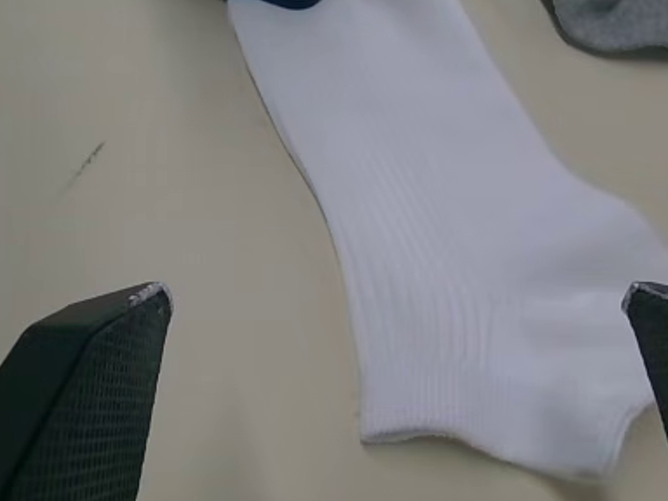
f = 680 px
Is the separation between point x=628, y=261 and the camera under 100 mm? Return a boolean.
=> false
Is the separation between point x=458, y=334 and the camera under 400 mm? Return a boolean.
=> true
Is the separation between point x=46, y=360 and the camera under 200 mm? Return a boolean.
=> true
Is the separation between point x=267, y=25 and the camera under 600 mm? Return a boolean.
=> true
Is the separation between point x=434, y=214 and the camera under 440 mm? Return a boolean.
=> true
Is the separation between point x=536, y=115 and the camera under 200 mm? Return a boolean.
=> false
